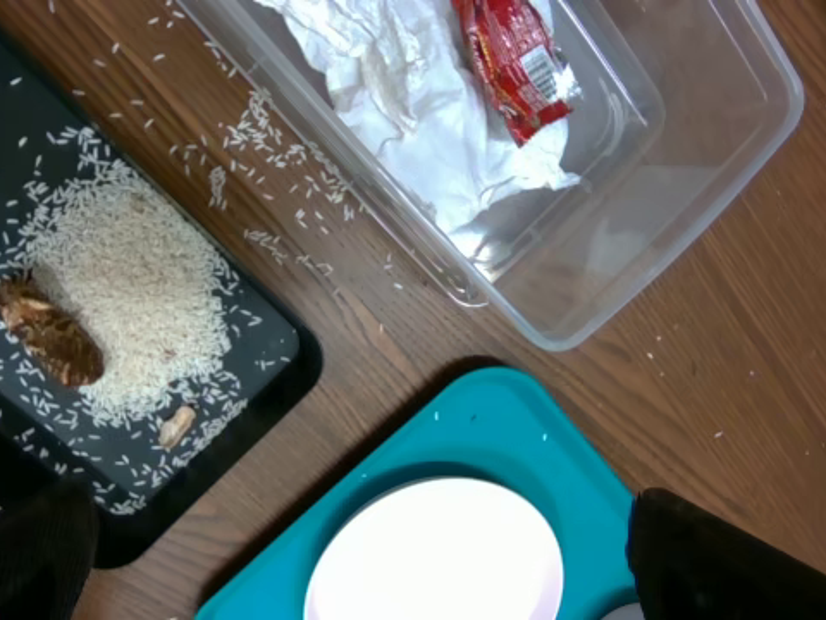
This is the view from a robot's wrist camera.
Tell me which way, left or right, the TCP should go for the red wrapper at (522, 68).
right
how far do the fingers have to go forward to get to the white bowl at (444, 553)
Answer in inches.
8.3 inches
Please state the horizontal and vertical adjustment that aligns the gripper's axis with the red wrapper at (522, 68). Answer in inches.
3.5 inches to the right, then 2.3 inches up
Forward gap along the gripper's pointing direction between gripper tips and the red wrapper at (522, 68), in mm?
281 millimetres
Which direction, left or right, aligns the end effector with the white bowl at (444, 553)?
right
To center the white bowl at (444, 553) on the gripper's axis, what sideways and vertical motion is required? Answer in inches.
2.2 inches to the right, then 10.1 inches down
